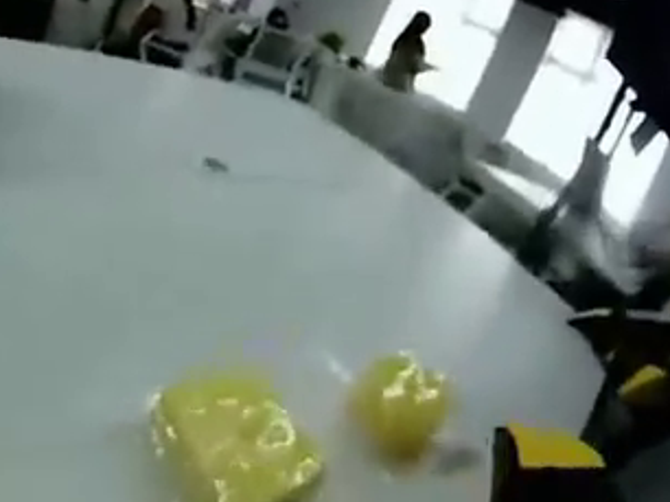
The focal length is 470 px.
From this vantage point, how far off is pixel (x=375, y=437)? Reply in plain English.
0.334 m from the camera.
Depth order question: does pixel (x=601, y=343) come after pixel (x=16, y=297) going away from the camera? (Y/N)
Y.
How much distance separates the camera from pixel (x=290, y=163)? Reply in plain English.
Looks like 0.829 m.
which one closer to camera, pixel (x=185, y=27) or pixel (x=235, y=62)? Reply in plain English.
Pixel (x=185, y=27) is nearer.
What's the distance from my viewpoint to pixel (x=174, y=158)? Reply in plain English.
Maybe 0.603 m.
